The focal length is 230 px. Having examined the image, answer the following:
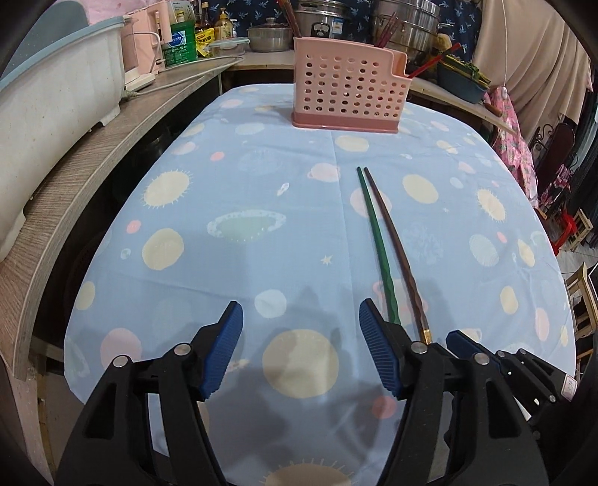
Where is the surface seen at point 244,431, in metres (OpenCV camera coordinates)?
(-0.038, 0.129, 0.114)

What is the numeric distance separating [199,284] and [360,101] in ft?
1.067

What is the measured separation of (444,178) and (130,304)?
410 millimetres

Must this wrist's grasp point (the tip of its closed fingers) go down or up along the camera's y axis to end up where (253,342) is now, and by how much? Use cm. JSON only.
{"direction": "down", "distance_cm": 3.8}

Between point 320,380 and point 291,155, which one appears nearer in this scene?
point 320,380

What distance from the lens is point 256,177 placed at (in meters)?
0.253

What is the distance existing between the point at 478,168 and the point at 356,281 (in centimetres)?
34.7

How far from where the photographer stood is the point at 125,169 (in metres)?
0.429

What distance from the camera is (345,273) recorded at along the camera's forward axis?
18.9 centimetres

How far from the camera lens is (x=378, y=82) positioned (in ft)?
0.874

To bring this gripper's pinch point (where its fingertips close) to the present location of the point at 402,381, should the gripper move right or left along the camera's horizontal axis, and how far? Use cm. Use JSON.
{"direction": "right", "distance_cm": 3.5}

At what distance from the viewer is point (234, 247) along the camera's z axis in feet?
0.655

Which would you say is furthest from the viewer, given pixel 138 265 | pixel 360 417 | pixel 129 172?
pixel 129 172

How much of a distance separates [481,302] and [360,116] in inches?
12.13

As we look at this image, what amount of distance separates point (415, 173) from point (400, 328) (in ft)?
0.837

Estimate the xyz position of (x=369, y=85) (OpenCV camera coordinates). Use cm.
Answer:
(10.2, -23.2, 27.0)

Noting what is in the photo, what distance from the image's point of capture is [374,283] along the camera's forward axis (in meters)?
0.184

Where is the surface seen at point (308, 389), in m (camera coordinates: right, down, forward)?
(0.006, 0.101, 0.136)

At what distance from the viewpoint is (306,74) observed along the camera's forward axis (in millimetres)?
264

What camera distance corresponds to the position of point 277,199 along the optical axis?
234 mm

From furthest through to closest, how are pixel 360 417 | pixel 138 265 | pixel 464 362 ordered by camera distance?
pixel 138 265
pixel 360 417
pixel 464 362

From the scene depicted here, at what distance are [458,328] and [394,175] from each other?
196 mm

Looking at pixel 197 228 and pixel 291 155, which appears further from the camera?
pixel 291 155

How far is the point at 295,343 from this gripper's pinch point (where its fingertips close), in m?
0.046

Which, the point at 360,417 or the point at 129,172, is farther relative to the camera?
the point at 129,172

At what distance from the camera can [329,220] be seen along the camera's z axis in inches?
8.72

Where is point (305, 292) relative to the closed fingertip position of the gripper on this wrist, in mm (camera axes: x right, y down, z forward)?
(4, 4, 48)
